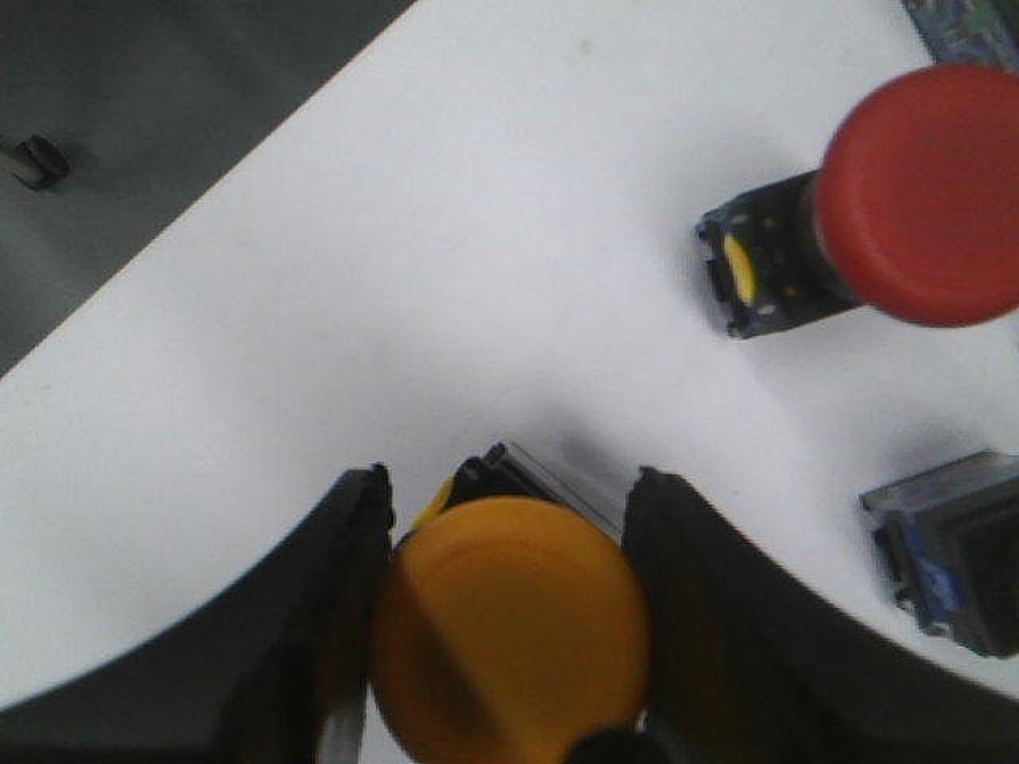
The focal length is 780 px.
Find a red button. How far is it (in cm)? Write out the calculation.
Location: (917, 182)
Endpoints: (917, 72), (917, 322)
Span in the image = 322 - 72 = 250 px
Physical span: about 3.5 cm
Depth = focal length * physical span / span in the image = 780 * 3.5 / 250 = 10.9 cm
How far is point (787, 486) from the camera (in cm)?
18.6
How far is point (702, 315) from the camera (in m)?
0.186
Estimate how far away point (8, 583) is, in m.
0.184
